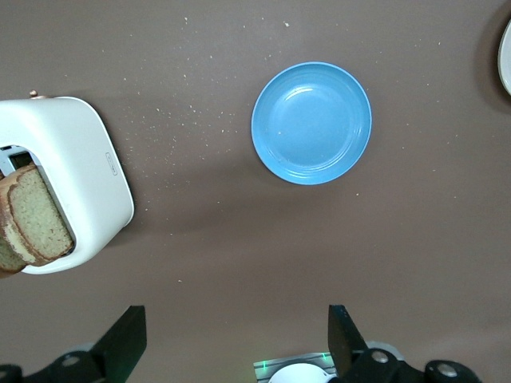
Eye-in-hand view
Would the toaster be on the left or right hand side of a person looking over the camera's shoulder?

Left

If you covered the half of the photo that doesn't show the toaster, which half would stay visible, right or left?

Left

